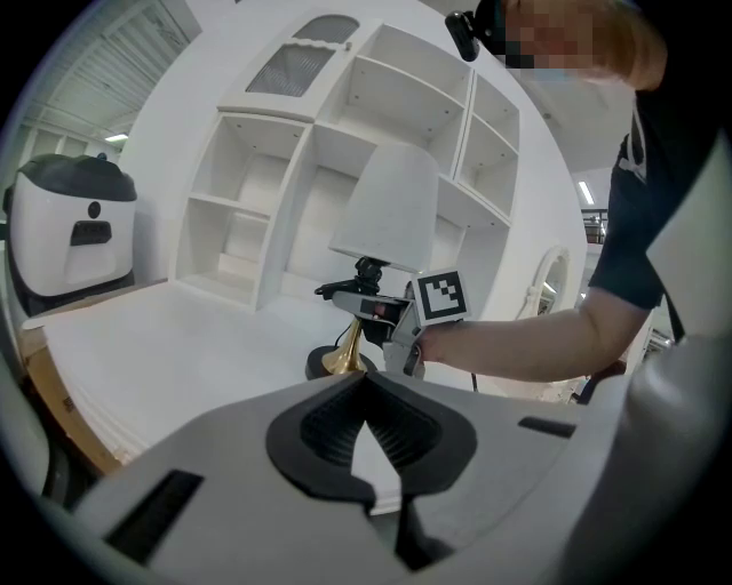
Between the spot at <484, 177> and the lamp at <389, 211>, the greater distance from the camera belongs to the spot at <484, 177>.
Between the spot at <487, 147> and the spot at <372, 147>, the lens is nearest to the spot at <372, 147>.
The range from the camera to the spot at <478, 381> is forty-one centimetres.
